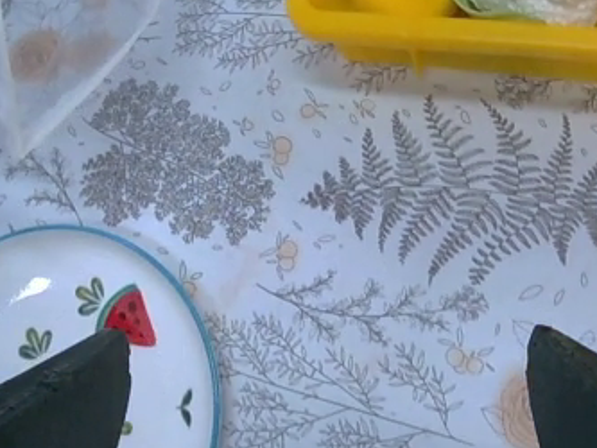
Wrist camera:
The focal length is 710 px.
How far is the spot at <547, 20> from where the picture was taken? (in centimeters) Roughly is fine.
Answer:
32 cm
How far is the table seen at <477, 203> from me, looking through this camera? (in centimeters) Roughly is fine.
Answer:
36 cm
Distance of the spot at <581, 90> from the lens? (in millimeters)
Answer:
361 mm
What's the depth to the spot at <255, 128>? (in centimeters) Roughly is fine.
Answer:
41 cm
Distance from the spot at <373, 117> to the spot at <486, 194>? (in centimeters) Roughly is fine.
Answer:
8 cm
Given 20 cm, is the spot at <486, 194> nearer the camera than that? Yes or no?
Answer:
No
